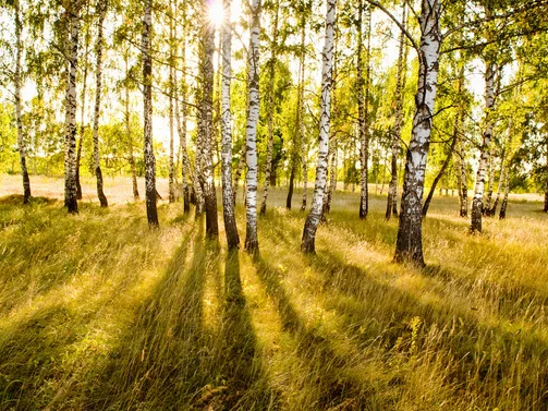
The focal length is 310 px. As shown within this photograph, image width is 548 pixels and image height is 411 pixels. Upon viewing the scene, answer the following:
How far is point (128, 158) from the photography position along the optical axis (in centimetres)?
1963

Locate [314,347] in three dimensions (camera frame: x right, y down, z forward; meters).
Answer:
(0.43, 1.51, 3.33)

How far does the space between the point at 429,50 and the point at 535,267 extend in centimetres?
516

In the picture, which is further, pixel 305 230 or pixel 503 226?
pixel 503 226

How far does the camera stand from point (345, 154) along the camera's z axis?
40.1 metres

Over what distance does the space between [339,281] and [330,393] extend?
9.31ft

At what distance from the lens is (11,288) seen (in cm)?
411

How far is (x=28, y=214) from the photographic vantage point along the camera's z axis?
34.4ft

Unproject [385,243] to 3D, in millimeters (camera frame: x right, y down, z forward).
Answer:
(3404, 1160, 9406)

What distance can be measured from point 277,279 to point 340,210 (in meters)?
13.6

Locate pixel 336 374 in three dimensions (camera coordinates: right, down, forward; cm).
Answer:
(59, 159, 293)

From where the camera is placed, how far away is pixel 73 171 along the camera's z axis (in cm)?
1301

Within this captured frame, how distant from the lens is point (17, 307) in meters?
3.55

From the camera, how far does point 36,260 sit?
5480 millimetres

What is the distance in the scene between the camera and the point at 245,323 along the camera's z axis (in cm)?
376

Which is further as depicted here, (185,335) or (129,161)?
(129,161)

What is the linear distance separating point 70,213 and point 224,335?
11.6 meters

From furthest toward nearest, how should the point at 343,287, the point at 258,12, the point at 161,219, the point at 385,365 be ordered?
the point at 161,219 → the point at 258,12 → the point at 343,287 → the point at 385,365

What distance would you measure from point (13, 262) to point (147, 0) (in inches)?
297

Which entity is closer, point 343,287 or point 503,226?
point 343,287

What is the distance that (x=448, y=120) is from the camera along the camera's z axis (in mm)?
14604

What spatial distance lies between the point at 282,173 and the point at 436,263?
39.1 m

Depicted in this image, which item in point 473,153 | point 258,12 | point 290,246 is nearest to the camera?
point 258,12
